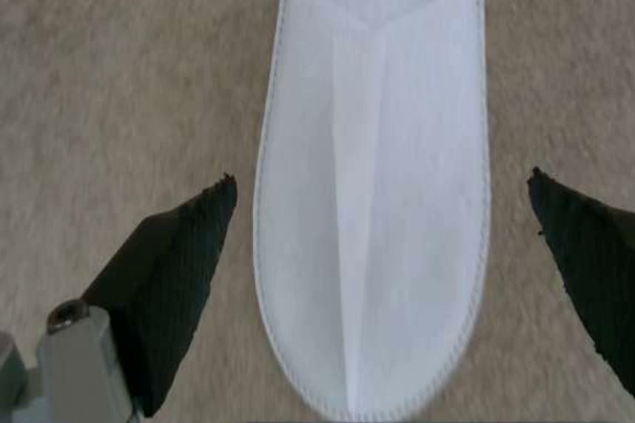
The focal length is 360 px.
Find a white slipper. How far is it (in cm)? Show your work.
Pixel: (371, 194)
Endpoints: (257, 172), (488, 172)
Size in the image = 488 - 257 = 231 px
Physical size ≈ 11.0 cm
Distance = focal length × physical size / size in the image = 360 × 11.0 / 231 = 17.1 cm
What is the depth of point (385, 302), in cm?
17.3
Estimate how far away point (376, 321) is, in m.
0.174
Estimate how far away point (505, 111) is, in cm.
17.0
